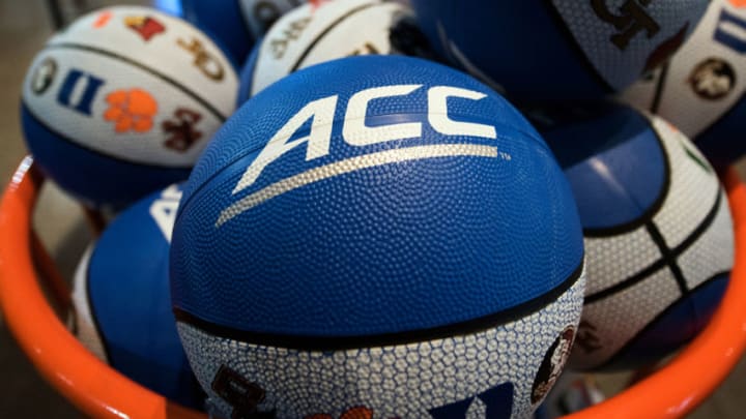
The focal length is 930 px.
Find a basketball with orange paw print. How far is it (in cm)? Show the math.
Pixel: (124, 103)
Edge pixels: (33, 155), (220, 50)
Span in pixels = sqrt((220 - 33)**2 + (155 - 50)**2) = 214 px
Real span ~ 23.6 cm
Depth = focal length * real span / span in pixels = 930 * 23.6 / 214 = 102.6 cm
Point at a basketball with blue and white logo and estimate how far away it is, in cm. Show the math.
Pixel: (641, 234)
Edge pixels: (623, 106), (660, 358)
Span in pixels = sqrt((660 - 623)**2 + (358 - 106)**2) = 255 px
Real span ~ 22.4 cm
Depth = focal length * real span / span in pixels = 930 * 22.4 / 255 = 81.7 cm
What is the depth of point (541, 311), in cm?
63.9
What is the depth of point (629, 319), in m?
0.807
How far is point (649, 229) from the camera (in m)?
0.800
